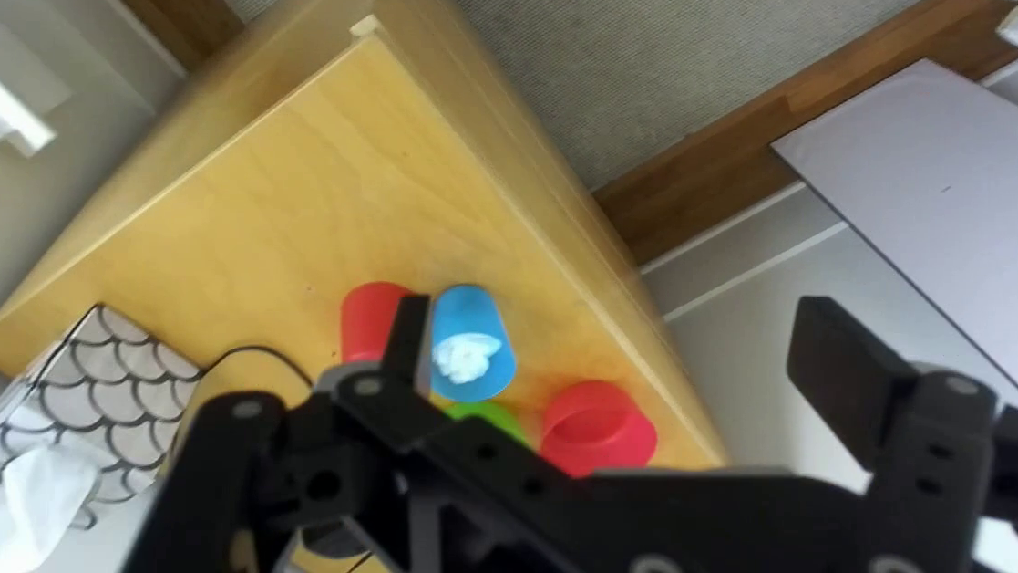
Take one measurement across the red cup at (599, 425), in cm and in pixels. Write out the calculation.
Real size ≈ 11.0 cm
Endpoints: (542, 435), (647, 418)
Apparent size = √((647 - 542)² + (435 - 418)²) = 106 px
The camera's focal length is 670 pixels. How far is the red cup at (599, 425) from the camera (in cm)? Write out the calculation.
Depth = focal length × real size / apparent size = 670 × 11.0 / 106 = 69.5 cm
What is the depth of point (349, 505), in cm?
11.4
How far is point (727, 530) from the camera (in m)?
0.09
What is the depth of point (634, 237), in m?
1.49
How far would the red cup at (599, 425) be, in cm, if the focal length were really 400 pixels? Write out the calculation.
Depth = focal length × real size / apparent size = 400 × 11.0 / 106 = 41.5 cm
